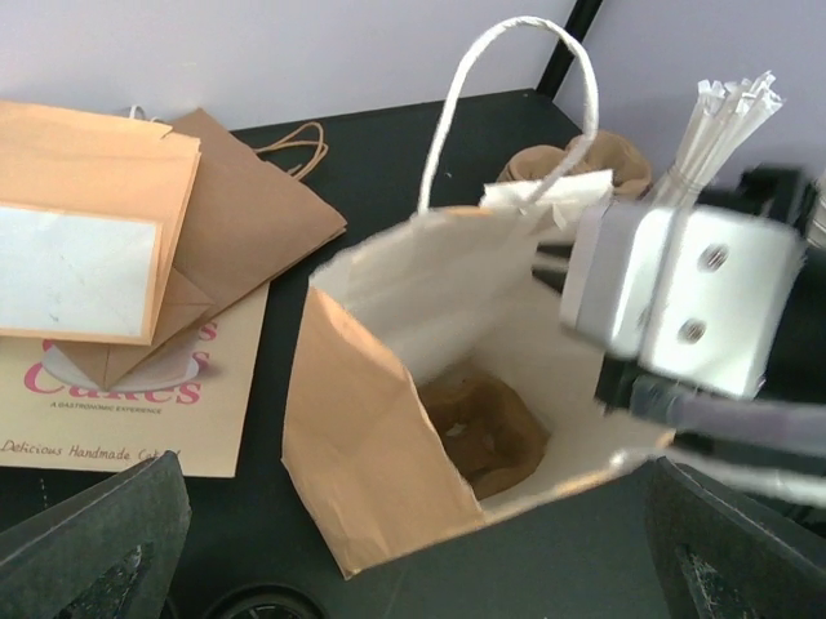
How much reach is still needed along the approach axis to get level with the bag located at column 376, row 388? Around 10.9 cm to go.
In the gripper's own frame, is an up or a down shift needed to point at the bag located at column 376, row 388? The gripper should go down.
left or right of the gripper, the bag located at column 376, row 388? Left, judging by the image.
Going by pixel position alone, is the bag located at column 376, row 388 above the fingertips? Yes.
